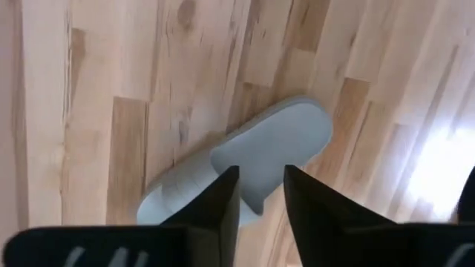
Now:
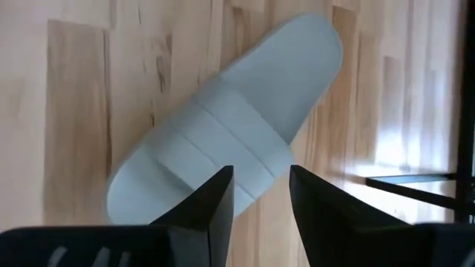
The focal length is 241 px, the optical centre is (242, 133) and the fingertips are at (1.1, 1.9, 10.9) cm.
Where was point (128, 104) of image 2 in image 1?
[157, 150]
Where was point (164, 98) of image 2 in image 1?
[182, 148]
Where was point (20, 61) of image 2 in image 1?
[97, 121]
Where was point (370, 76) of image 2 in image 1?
[372, 141]
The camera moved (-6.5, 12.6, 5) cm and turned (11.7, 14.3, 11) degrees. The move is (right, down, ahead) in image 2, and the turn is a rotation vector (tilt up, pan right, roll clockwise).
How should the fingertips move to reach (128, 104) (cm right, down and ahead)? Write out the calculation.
Match in image 1: (157, 150)
Lens distortion: small
Without the rotation = (157, 150) rotated by (-11.7, -14.3, -11) degrees = (86, 232)
Shift in y = 232 − 104 = 128 px
Pixels from centre = 232 − 133 = 99 px
Depth = (focal length × move down − pixels from centre × move ahead) / shift = (241 × 12.6 − 99 × 5) / 128 = (3036.6 − 495) / 128 = 2541.6 / 128 = 19.9 cm
Right of the camera = (x − centre x) × depth / focal length = (128 − 242) × 19.9 / 241 = -9.4 cm
Down from the camera = (y − centre y) × depth / focal length = (104 − 133) × 19.9 / 241 = -2.4 cm
Offset = (right, down, depth) − fingertips = (-9.4, -2.4, 19.9) − (1.1, 1.9, 10.9) = (-10.5, -4.3, 9.0) cm
Between the fingers? no
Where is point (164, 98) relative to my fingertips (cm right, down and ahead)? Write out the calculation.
Match in image 1: (182, 148)
Lens distortion: small
Without the rotation = (182, 148) rotated by (-11.7, -14.3, -11) degrees = (118, 222)
Shift in y = 222 − 98 = 124 px
Pixels from centre = 222 − 133 = 89 px
Depth = (focal length × move down − pixels from centre × move ahead) / shift = (241 × 12.6 − 89 × 5) / 124 = (3036.6 − 445) / 124 = 2591.6 / 124 = 20.9 cm
Right of the camera = (x − centre x) × depth / focal length = (164 − 242) × 20.9 / 241 = -6.8 cm
Down from the camera = (y − centre y) × depth / focal length = (98 − 133) × 20.9 / 241 = -3.0 cm
Offset = (right, down, depth) − fingertips = (-6.8, -3.0, 20.9) − (1.1, 1.9, 10.9) = (-7.9, -4.9, 10.0) cm
Between the fingers? no
